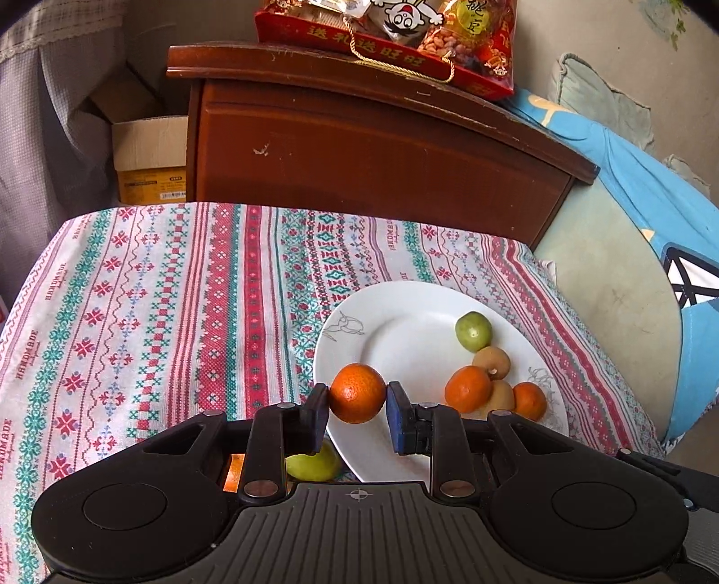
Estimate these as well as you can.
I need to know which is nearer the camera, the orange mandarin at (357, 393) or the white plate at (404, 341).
Closer: the orange mandarin
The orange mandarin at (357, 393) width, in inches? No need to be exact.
Around 1 inch, I'd say.
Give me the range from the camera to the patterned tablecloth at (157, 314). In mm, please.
The camera is 208 millimeters from the patterned tablecloth at (157, 314).
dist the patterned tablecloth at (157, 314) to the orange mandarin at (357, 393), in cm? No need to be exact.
That's roughly 16 centimeters.
